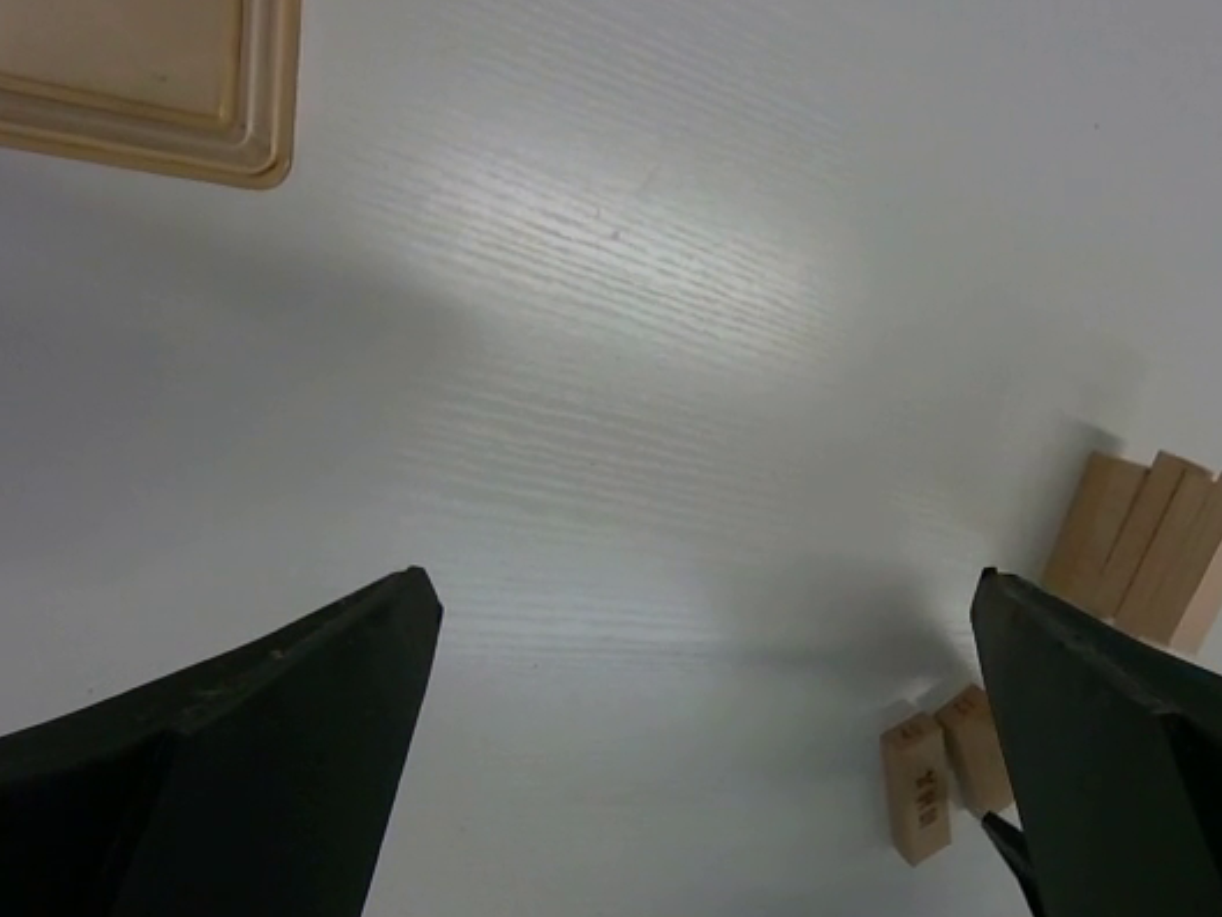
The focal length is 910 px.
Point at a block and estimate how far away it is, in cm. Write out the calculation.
Position in the image: (913, 765)
Opposite edges: (886, 793), (948, 785)
Apparent span = √((948 - 886)² + (793 - 785)²) = 63 px
Real span ≈ 2.9 cm
Depth = focal length · real span / apparent span = 910 · 2.9 / 63 = 41.9 cm
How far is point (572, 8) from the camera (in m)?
0.24
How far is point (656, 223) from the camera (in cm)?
27.7
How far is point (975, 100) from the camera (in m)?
0.32
